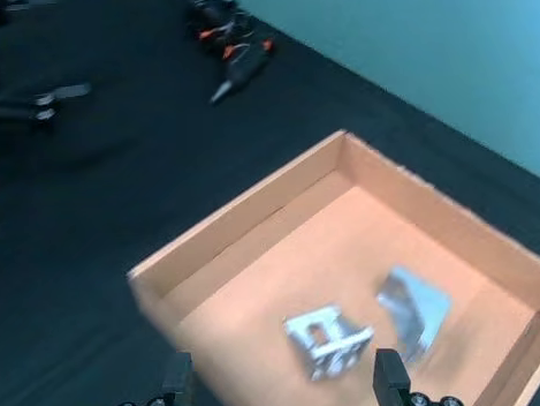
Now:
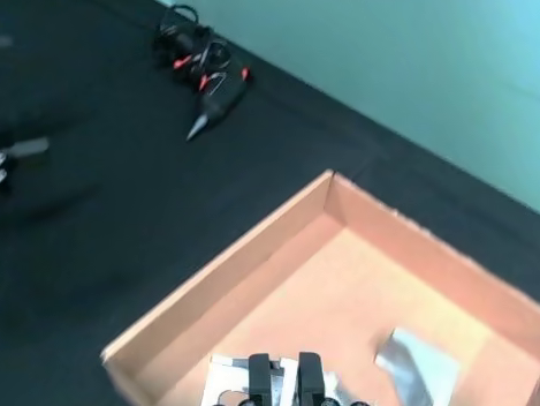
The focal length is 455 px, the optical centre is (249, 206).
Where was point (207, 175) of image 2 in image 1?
[230, 135]
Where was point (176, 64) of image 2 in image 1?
[203, 34]
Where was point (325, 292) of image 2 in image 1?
[333, 238]
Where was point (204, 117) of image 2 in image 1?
[228, 83]
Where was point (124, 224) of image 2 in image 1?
[153, 173]
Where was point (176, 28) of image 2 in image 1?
[204, 1]
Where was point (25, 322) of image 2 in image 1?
[64, 250]
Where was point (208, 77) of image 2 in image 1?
[233, 47]
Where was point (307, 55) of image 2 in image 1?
[331, 37]
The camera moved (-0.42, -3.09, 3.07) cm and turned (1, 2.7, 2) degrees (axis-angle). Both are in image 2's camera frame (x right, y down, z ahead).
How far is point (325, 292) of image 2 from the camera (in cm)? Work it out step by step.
In image 1: (333, 238)
Lens distortion: small
Without the rotation = (333, 238) rotated by (-1, -2.7, -2) degrees = (312, 243)
Shift in y = 243 - 292 = -49 px
Pixels from centre = 243 - 206 = 37 px
Depth = (focal length * move down - pixels from centre * move ahead) / shift = (455 * (-3.09) - 37 * 3.07) / (-49) = (-1405.95 - 113.59) / (-49) = -1519.54 / (-49) = 31.0 cm
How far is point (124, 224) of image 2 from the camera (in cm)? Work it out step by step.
In image 1: (153, 173)
Lens distortion: small
Without the rotation = (153, 173) rotated by (-1, -2.7, -2) degrees = (130, 184)
Shift in y = 184 - 224 = -40 px
Pixels from centre = 184 - 206 = -22 px
Depth = (focal length * move down - pixels from centre * move ahead) / shift = (455 * (-3.09) - (-22) * 3.07) / (-40) = (-1405.95 - (-67.54)) / (-40) = -1338.41 / (-40) = 33.5 cm
